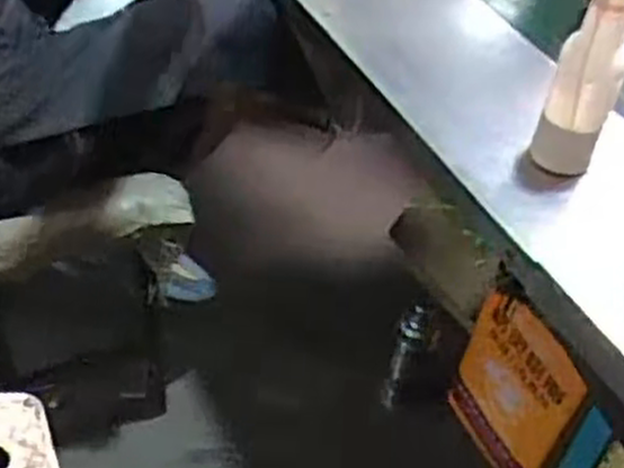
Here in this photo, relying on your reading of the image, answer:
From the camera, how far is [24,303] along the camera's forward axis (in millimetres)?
1373

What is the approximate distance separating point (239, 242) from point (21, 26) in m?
0.607

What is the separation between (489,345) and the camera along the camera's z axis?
4.519 ft

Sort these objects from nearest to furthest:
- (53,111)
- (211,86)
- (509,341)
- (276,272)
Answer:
(53,111)
(211,86)
(509,341)
(276,272)

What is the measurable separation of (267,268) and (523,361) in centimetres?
50.5

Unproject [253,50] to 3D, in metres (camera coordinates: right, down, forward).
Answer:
(-0.079, -0.251, 1.174)

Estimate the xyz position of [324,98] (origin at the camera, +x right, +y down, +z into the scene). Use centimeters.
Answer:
(1.9, -20.5, 130.4)

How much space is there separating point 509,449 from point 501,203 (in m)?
0.666

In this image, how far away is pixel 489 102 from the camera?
1.733 m

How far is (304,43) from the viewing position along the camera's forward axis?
3.911 ft

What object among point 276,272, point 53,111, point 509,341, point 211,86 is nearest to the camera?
point 53,111

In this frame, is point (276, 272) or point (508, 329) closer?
point (508, 329)

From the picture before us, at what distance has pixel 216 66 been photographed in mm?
1183

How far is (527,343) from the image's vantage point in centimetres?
127.1

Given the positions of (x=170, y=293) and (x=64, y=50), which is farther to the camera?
(x=170, y=293)

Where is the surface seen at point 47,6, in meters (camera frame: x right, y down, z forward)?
(-0.361, -0.312, 1.167)

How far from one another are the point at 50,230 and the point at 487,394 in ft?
2.454

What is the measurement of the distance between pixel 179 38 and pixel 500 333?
66.1 cm

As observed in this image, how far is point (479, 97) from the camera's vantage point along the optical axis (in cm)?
173.2

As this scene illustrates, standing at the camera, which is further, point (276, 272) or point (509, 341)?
point (276, 272)

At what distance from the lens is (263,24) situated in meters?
1.139

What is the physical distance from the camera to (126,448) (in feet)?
4.439

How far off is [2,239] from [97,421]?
53.7 centimetres
